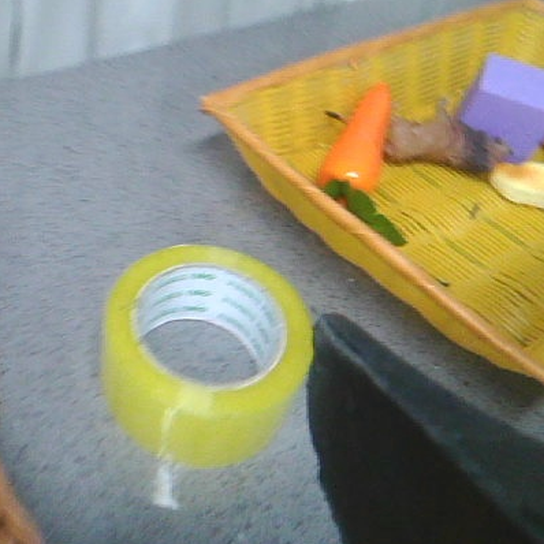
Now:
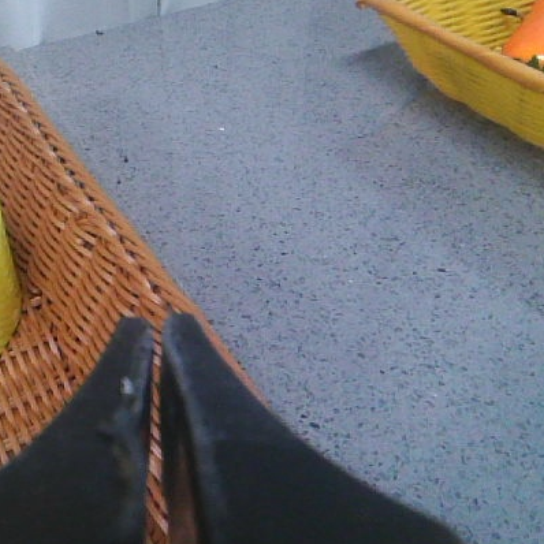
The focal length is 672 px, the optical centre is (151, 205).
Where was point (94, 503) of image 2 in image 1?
on the gripper
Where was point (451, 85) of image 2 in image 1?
[277, 197]
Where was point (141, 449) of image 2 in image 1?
on the gripper
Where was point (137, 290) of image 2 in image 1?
out of view
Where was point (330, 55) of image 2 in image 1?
[177, 139]
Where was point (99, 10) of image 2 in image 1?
out of view
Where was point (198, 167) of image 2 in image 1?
[43, 273]
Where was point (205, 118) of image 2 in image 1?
[54, 212]
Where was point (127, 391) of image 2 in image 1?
on the gripper
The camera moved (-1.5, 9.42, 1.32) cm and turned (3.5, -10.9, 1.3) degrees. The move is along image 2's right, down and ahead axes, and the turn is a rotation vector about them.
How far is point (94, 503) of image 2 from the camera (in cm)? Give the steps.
In image 1: it moves with the camera, so can't triangulate
Depth ~ 5.9 cm
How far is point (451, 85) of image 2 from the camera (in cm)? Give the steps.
In image 1: (277, 197)
Lens distortion: small
Corrected for the turn = (277, 197) rotated by (-3.5, 10.9, -1.3) degrees = (416, 234)
Shift in y = 234 - 85 = 149 px
Pixels from centre = 234 - 205 = 29 px
Depth = (focal length * move down - pixels from centre * move ahead) / shift = (672 * 9.42 - 29 * 1.32) / 149 = (6330.24 - 38.28) / 149 = 6291.96 / 149 = 42.2 cm
